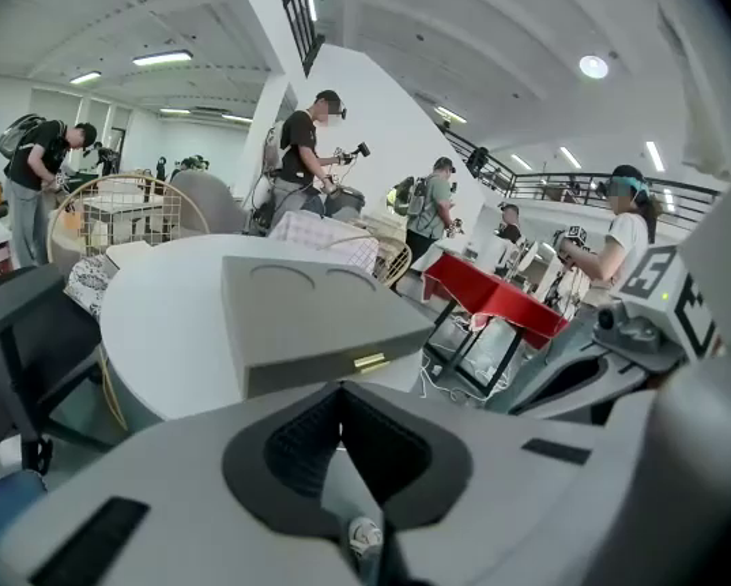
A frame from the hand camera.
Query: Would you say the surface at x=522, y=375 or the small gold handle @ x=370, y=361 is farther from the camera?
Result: The surface at x=522, y=375 is farther.
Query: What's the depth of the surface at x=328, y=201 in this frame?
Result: The depth is 274.4 centimetres.
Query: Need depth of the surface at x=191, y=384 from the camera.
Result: I'd say 12.2 centimetres.
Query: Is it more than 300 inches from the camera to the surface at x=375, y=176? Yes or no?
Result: no
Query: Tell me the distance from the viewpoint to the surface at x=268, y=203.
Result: About 141.5 centimetres from the camera.
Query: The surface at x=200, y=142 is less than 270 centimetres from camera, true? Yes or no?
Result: no
